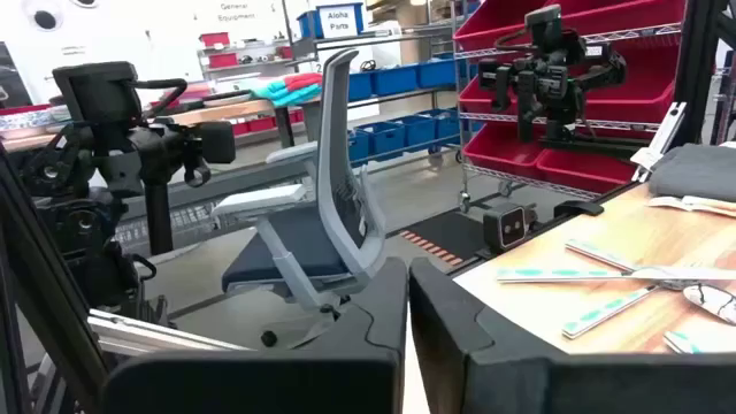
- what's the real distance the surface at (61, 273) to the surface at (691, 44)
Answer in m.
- approximately 0.825 m
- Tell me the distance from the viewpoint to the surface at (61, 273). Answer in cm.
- approximately 26.0 cm
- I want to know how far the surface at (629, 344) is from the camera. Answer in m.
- approximately 0.307 m
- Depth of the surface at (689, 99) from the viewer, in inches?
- approximately 23.4 in
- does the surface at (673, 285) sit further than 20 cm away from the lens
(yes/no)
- yes
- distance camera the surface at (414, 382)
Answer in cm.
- approximately 30.5 cm
